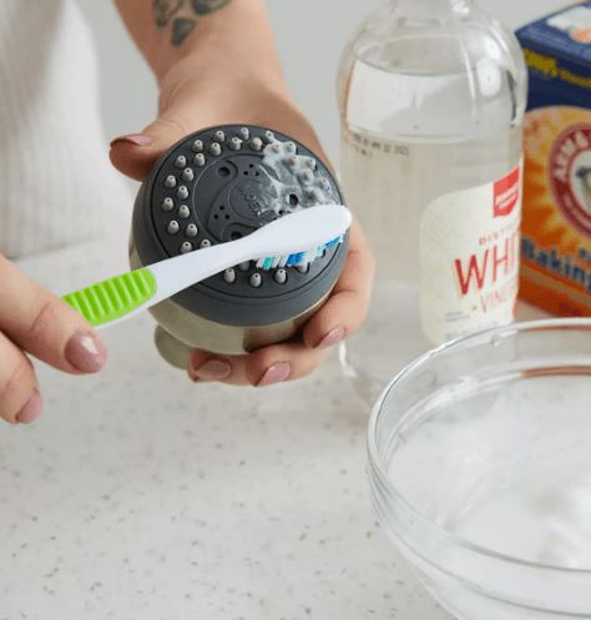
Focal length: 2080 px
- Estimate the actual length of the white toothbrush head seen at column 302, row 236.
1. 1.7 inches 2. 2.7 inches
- 1.
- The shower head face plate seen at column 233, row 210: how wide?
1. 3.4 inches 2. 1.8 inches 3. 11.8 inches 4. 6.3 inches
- 1.
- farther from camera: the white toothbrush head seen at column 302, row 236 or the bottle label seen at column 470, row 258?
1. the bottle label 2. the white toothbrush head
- 1.
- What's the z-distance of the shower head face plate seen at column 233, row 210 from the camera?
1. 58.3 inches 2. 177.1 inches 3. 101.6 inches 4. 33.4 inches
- 4.
